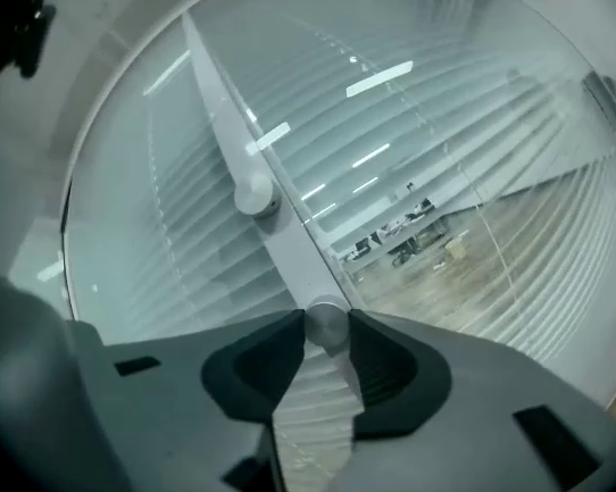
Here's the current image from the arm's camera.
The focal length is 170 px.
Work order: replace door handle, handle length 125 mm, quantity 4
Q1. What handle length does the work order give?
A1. 125 mm

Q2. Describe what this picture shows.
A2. A gripper with dark fingertips reaches toward a round knob on a pale upright strip beside glass, with slatted blinds and an office-like room visible in the glass.

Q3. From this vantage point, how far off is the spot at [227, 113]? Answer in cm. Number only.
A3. 12.3

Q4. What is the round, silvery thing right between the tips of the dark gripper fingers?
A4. a round knob

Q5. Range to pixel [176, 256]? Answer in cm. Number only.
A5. 19.3

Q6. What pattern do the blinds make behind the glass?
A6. They make rows of parallel stripes that look curved in this view.

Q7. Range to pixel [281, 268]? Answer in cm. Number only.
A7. 12.0

